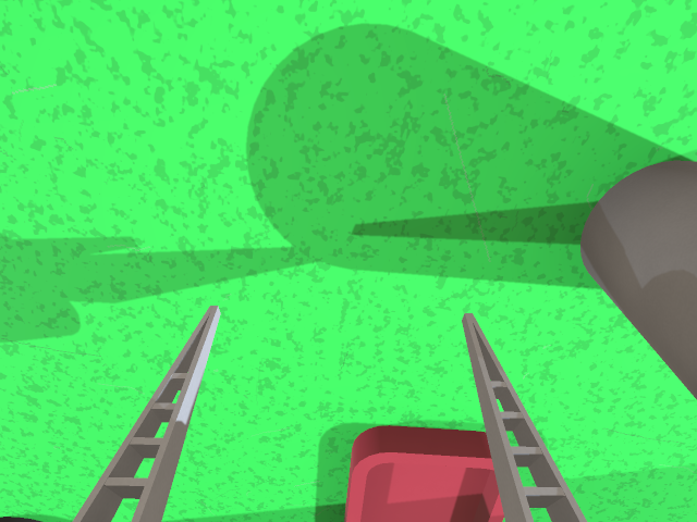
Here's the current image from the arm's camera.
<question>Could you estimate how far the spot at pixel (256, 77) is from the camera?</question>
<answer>~13.5cm.</answer>
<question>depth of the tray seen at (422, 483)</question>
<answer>~22.4cm.</answer>
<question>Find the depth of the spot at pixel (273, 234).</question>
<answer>~16.1cm.</answer>
